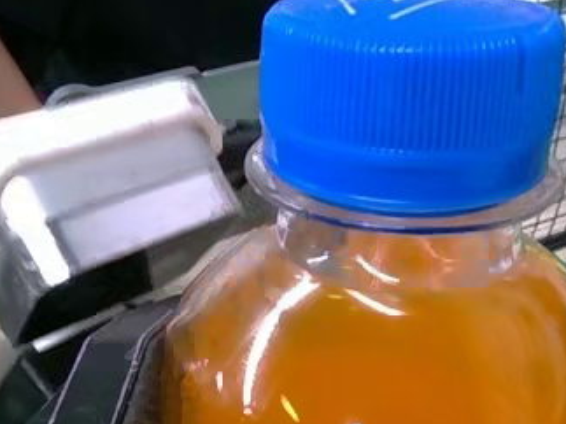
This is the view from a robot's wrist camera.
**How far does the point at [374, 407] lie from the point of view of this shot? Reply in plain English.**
From where the picture was taken, the point at [374, 407] is about 2.6 in away.

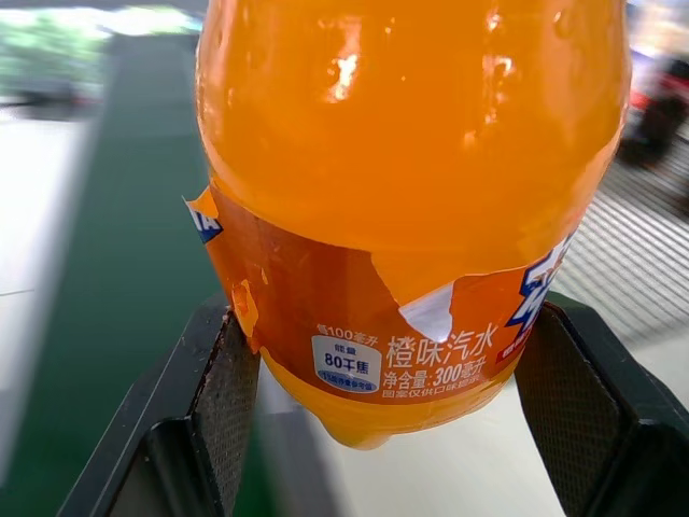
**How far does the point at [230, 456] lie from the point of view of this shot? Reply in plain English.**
From where the picture was taken, the point at [230, 456] is about 2.8 in away.

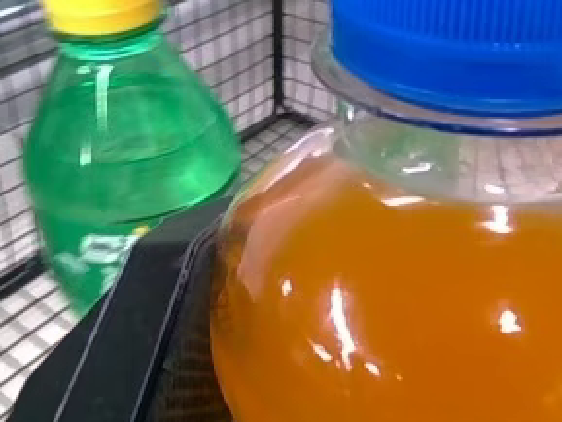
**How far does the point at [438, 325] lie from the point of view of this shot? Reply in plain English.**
From where the picture was taken, the point at [438, 325] is about 2.7 in away.

